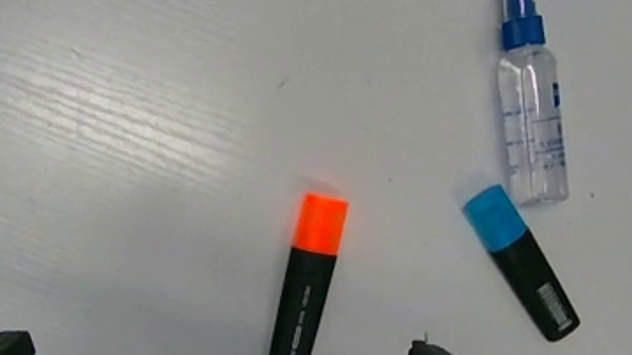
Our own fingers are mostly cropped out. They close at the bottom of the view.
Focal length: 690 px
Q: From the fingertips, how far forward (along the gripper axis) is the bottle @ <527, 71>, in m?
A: Roughly 0.256 metres.
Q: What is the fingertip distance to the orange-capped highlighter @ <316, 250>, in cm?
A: It's 25.6 centimetres.
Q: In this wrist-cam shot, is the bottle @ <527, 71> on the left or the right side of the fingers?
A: Hmm, right.
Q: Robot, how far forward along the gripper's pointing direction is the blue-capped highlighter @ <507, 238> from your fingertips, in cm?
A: 19.7 centimetres more.
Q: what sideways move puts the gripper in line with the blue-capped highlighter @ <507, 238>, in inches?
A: From here, 6.4 inches right.
